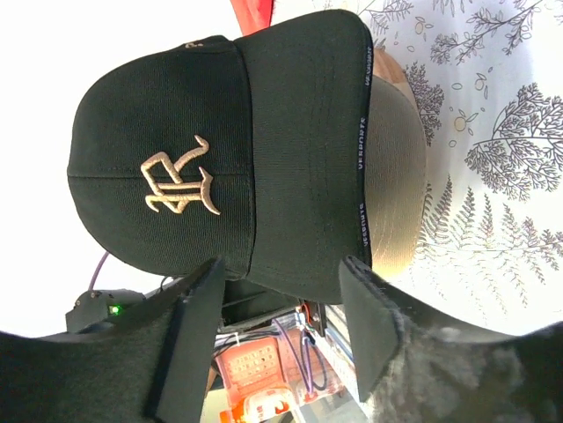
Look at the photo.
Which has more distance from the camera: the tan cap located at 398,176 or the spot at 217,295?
tan cap located at 398,176
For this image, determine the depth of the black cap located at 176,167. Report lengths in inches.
8
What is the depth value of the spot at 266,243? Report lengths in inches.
8
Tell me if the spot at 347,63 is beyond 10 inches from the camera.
No.
